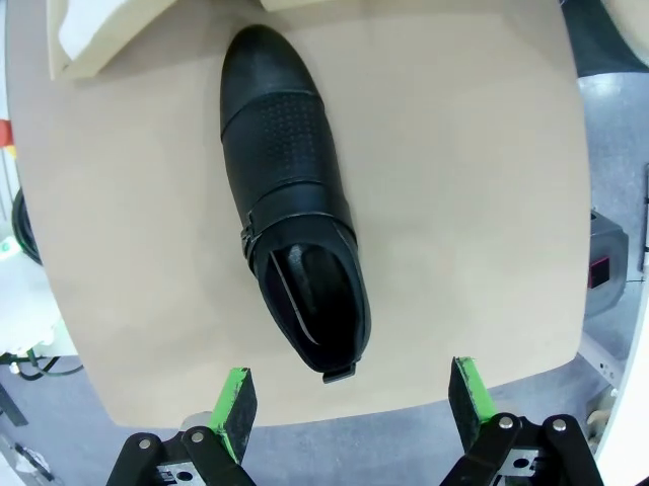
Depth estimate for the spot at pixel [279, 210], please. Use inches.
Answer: roughly 8.8 inches
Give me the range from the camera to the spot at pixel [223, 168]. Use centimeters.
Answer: roughly 30.1 centimeters
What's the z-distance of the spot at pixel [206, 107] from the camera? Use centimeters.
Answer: roughly 28.7 centimeters
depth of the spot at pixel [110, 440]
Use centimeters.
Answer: roughly 153.0 centimeters
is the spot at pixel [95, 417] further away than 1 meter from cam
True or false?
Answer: true
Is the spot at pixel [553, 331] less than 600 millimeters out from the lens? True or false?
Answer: true
